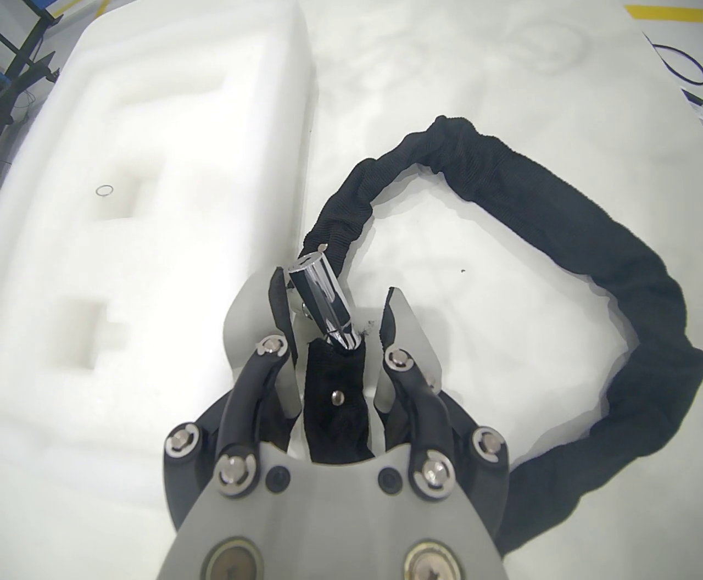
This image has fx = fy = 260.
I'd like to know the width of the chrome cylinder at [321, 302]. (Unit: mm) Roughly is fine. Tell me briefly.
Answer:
Width-wise, the chrome cylinder at [321, 302] comes in at 18 mm.
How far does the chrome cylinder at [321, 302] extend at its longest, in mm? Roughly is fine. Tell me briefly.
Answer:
The physical length of the chrome cylinder at [321, 302] comes to roughly 45 mm.
